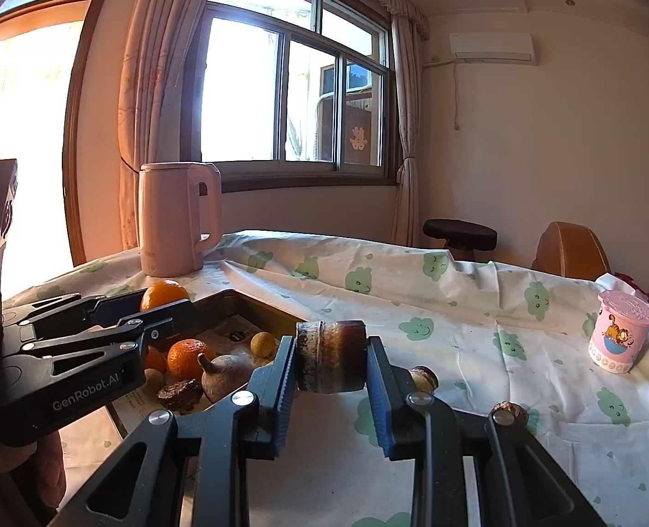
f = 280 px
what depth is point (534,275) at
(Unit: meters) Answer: Estimated at 0.356 m.
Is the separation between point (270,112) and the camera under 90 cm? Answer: no
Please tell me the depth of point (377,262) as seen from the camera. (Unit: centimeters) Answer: It's 44.4 cm away.
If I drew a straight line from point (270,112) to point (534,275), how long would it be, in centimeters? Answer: I get 154.3 cm.
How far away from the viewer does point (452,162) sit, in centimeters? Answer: Around 221.5 cm.
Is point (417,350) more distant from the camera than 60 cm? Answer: no
